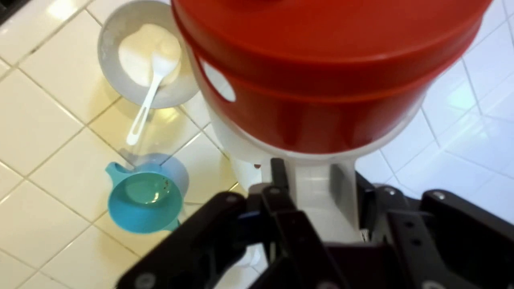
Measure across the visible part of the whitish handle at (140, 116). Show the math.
Real span ~ 9.5 cm
Edge pixels: (129, 144), (159, 75)
Apparent span = sqrt((159 - 129)**2 + (144 - 75)**2) = 75 px
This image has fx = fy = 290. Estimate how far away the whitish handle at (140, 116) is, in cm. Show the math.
Depth = focal length * real span / apparent span = 290 * 9.5 / 75 = 36.7 cm
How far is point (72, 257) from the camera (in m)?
0.467
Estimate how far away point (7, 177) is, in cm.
40.4
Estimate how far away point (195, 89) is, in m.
0.376
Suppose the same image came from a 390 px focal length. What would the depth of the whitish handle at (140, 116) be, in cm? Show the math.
Depth = focal length * real span / apparent span = 390 * 9.5 / 75 = 49.4 cm
